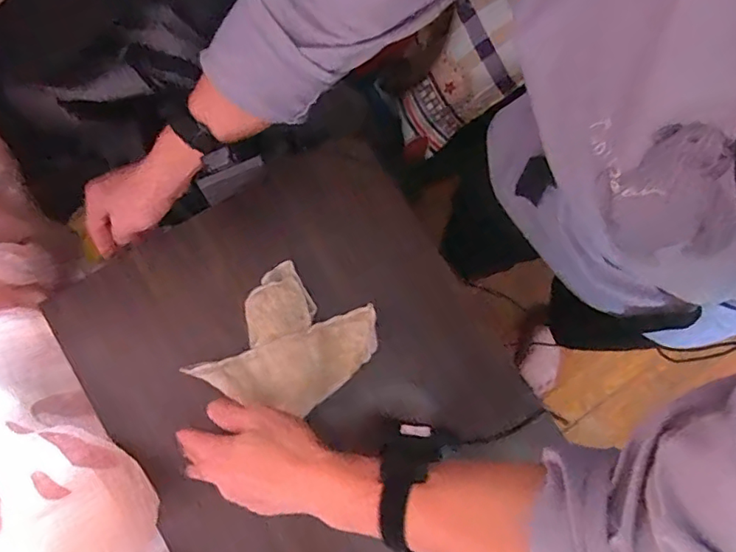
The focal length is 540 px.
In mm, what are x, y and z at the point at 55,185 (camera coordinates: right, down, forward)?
(-509, -147, 876)

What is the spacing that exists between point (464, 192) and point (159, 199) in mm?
503

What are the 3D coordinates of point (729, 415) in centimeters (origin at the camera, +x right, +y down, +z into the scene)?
(18.8, 7.2, 27.9)

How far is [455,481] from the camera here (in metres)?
0.382

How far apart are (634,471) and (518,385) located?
435mm

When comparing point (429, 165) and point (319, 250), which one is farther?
point (429, 165)

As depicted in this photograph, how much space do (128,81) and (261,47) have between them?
0.732 feet

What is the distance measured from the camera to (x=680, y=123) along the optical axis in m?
0.287

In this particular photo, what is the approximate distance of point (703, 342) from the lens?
2.140 ft

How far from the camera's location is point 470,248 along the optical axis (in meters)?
0.894

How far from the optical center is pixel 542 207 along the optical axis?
64.7cm

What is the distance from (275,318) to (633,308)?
0.429 m

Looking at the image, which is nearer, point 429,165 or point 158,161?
point 158,161

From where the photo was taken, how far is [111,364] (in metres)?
0.626

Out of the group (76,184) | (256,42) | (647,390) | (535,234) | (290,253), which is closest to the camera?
(256,42)

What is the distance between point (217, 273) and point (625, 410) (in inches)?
46.00

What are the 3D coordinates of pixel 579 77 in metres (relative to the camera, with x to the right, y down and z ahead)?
(0.134, -0.126, 0.341)

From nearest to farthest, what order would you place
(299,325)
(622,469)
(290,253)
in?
(622,469), (299,325), (290,253)

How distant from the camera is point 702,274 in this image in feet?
1.378

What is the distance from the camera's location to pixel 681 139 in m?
0.296

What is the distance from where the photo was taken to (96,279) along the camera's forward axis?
63.0cm

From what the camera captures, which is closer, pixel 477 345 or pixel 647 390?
pixel 477 345

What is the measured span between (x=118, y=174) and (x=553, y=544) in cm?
51.8
